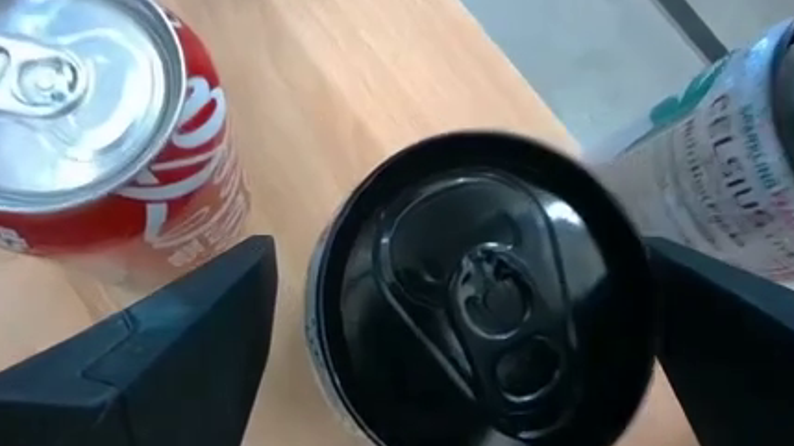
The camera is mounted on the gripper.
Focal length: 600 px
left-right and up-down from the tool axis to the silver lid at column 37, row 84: 8.7cm to the left, 2.8cm up
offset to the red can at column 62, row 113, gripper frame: 8.1cm to the left, 2.3cm up, 2.0cm forward
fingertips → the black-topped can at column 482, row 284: 1.7cm
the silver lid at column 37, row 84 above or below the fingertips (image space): above
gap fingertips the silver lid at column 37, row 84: 9.4cm
